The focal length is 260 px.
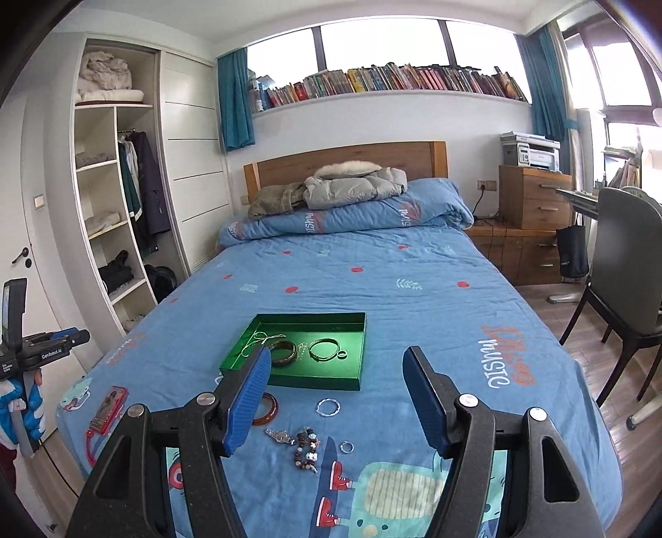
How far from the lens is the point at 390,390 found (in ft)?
1.407

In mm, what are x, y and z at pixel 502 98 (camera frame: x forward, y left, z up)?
(1259, -1269, 1417)

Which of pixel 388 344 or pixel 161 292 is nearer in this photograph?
pixel 388 344

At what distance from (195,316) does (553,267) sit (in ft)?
7.218

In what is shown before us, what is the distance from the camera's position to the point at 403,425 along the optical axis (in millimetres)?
356

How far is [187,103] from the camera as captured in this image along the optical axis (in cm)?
130.6

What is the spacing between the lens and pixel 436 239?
1.187 meters

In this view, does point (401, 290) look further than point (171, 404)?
Yes

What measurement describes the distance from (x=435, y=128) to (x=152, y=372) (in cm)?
209.3

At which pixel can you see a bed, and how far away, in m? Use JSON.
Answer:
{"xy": [414, 298], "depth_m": 0.716}

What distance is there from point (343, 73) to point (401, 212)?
48.91 inches

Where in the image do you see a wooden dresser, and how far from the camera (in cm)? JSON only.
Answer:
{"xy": [533, 203], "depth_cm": 126.6}

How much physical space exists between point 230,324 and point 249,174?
1.572m

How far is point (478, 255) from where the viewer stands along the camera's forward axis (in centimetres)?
96.1

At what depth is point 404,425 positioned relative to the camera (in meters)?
0.355

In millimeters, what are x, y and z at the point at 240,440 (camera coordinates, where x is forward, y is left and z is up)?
(69, 32, -53)

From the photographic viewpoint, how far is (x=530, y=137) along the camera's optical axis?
114.5 cm

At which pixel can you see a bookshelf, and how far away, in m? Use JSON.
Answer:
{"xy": [393, 83], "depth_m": 1.426}

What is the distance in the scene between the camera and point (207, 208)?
1729mm
